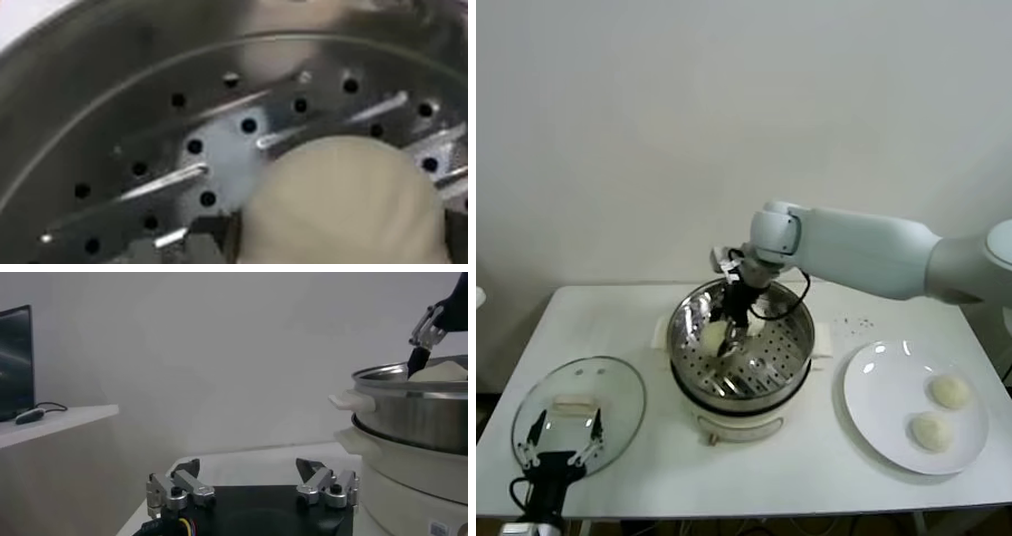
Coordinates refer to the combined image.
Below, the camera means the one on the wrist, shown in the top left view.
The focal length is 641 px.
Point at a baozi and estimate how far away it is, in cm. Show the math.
Pixel: (339, 214)
Edge pixels: (243, 210), (444, 210)
Size in the image = 444 − 243 = 201 px
Actual size ≈ 7.5 cm
Distance = focal length × actual size / size in the image = 641 × 7.5 / 201 = 23.9 cm
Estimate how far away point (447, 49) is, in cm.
27.3
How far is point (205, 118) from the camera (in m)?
0.28
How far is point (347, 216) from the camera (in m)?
0.24
